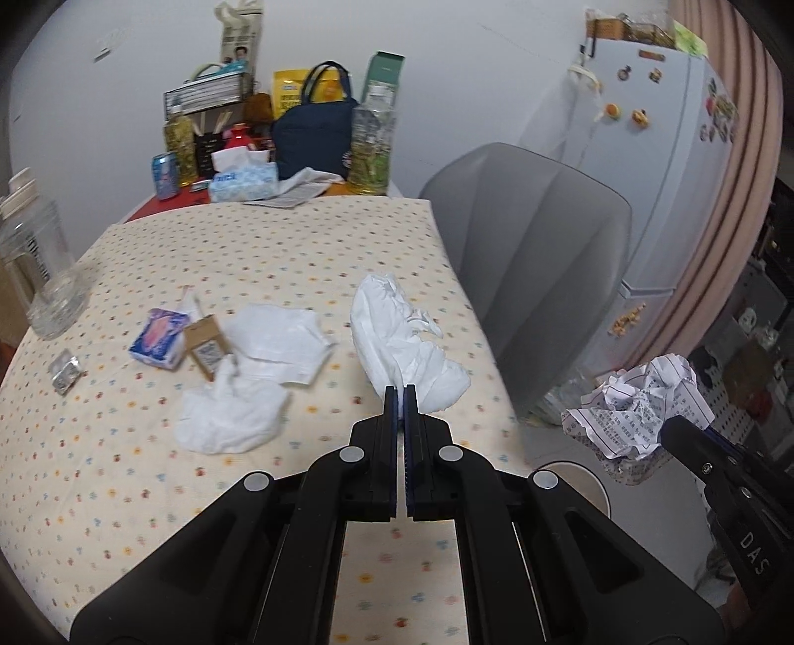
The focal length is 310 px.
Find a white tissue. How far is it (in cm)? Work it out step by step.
Location: (384, 325)
Endpoints: (360, 283), (438, 409)
Size in pixels = √((438 - 360)² + (409 - 283)²) = 148 px
Physical size ≈ 7.0 cm
Distance = focal length · physical size / size in pixels = 310 · 7.0 / 148 = 14.7 cm
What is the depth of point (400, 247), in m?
0.431
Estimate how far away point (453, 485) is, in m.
0.070
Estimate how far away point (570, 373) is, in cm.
92.9
